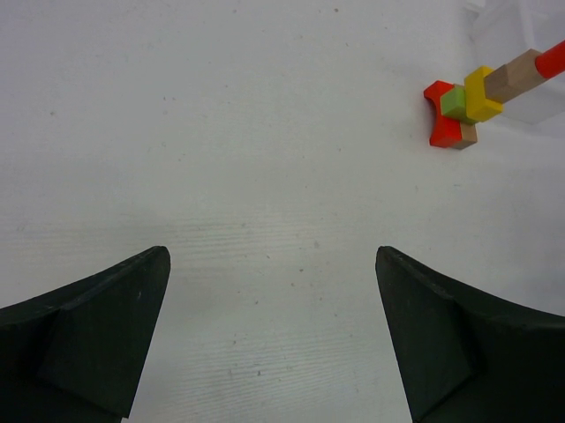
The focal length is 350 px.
**the depth at the tower seen at <477, 100>? Answer in centimeters.**
37.1 cm

**Tell me which of the spot at pixel <26, 379> and the spot at pixel <153, 244> is more distant from the lens.**
the spot at pixel <153, 244>

**Give the depth of the spot at pixel <45, 49> relative to the camera. Answer in centimeters.**
27.4 cm

**closest to cam between the spot at pixel <489, 231> and the spot at pixel <434, 317>?**
the spot at pixel <434, 317>

**the depth at the spot at pixel <225, 315>? Answer in centimeters.**
27.7 cm

